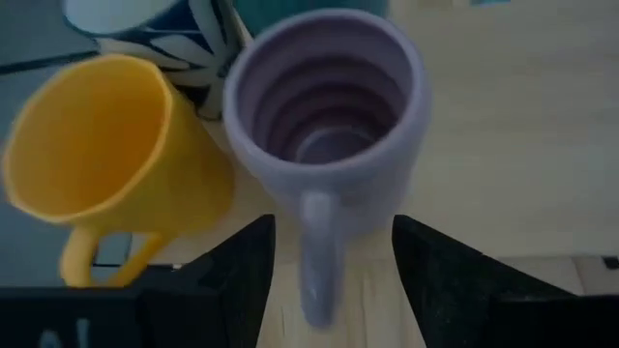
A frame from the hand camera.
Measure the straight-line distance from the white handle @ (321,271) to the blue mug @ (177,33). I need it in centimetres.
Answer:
13.6
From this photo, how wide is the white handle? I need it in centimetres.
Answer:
1.5
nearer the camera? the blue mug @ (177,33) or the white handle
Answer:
white handle
